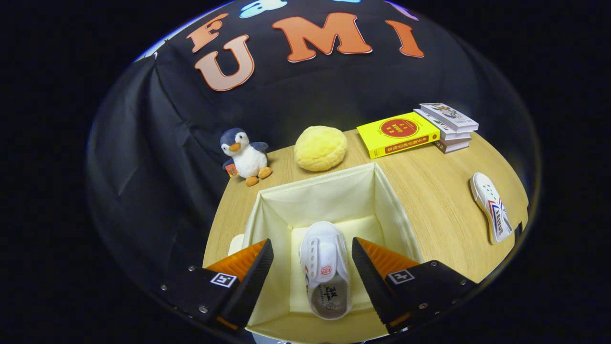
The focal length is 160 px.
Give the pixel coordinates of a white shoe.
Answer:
(325, 272)

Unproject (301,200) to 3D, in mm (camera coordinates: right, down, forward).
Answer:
(-15, 43, 263)

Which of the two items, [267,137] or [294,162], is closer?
[294,162]

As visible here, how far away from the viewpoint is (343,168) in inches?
18.38

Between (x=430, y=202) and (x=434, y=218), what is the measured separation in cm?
4.9

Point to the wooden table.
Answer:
[429, 191]

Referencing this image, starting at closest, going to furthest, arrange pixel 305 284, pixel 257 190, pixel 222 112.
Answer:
1. pixel 305 284
2. pixel 257 190
3. pixel 222 112

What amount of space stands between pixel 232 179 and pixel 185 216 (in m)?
0.502

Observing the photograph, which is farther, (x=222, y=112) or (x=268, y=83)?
(x=222, y=112)

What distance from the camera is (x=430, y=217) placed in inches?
10.29

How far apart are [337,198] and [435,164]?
357 millimetres

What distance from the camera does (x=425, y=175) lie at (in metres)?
0.348

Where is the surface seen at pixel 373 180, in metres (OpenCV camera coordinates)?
(0.094, 0.004, 0.224)

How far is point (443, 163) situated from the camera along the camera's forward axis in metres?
0.350

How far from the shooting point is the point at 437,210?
26.5 centimetres

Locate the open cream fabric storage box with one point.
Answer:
(382, 200)

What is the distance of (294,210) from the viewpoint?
0.286 metres

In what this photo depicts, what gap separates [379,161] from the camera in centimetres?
44.5

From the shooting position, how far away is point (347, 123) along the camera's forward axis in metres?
0.683

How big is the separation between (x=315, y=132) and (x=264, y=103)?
384 millimetres
